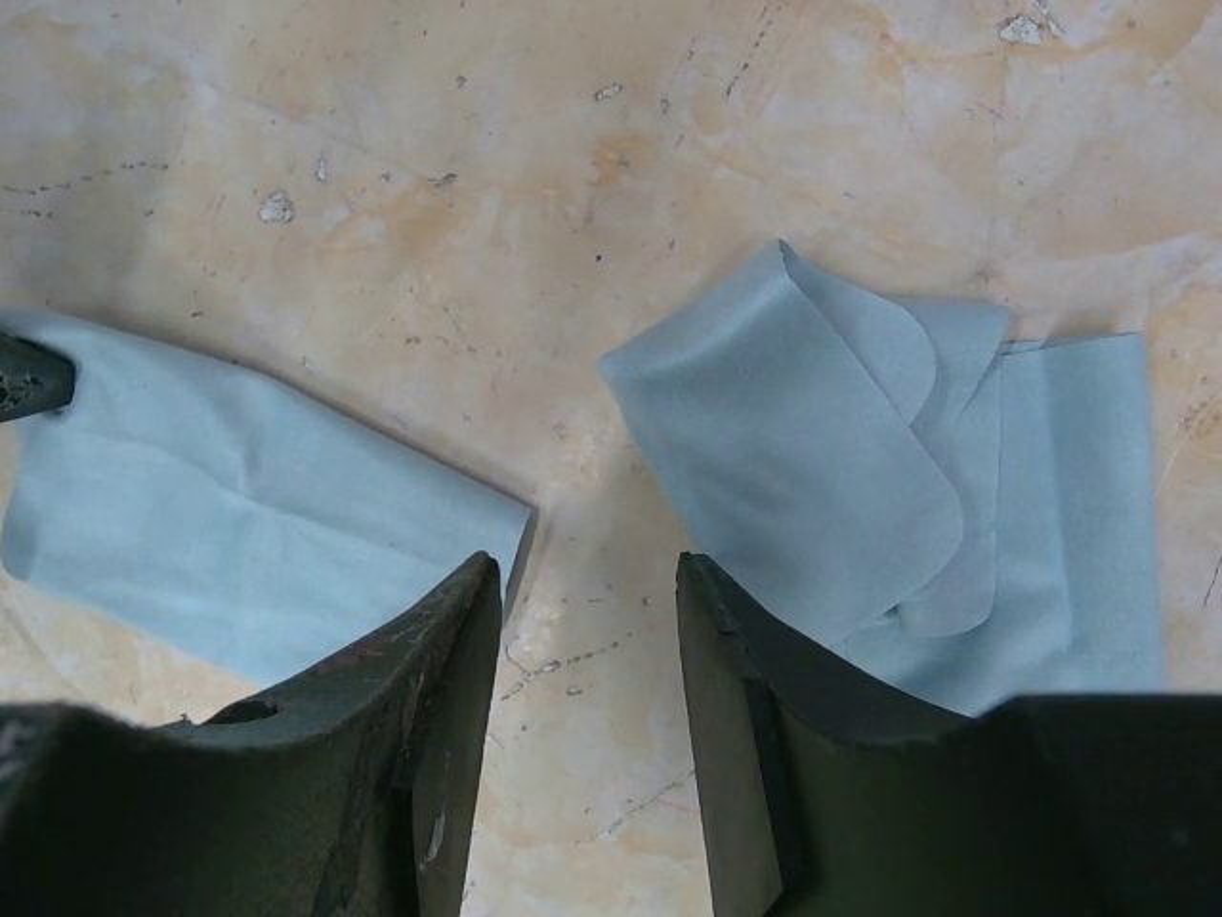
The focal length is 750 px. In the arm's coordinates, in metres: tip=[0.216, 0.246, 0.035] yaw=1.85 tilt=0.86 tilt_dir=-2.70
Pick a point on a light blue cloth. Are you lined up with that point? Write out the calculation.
Light blue cloth: at (927, 491)
Going straight down, the gripper lands at: (612, 549)
Gap right in the image ≈ 0.066 m
Gap up in the image ≈ 0.015 m
Image right, in the arm's axes = (cos(yaw), sin(yaw)) = (cos(1.85), sin(1.85)) = (-0.276, 0.961)
Image up, in the arm's axes = (-sin(yaw), cos(yaw)) = (-0.961, -0.276)
Move = gap right × image right + gap up × image up = 0.066 × (-0.276, 0.961) + 0.015 × (-0.961, -0.276) = (-0.033, 0.059) m
New position = tip + move = (0.216, 0.246) + (-0.033, 0.059) = (0.183, 0.305) m
Distance to move = √((-0.033)² + 0.059²) = 0.068 m
Lined up (within 0.02 m)? 0.068 ≥ 0.02, so no
